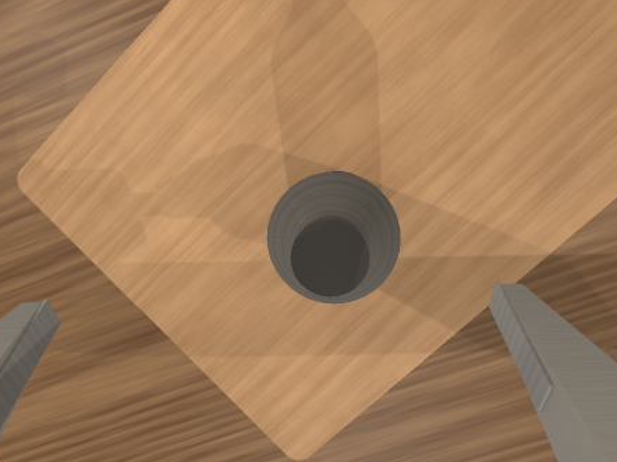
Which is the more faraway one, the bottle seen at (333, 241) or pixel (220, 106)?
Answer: pixel (220, 106)
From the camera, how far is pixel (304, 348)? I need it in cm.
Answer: about 33.5 centimetres
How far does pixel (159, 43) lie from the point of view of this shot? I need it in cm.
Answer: about 31.3 centimetres
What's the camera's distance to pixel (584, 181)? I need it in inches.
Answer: about 11.9 inches
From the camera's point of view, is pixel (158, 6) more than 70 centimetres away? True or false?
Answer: false
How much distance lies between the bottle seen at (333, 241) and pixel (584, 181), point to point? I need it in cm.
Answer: about 23.0 centimetres
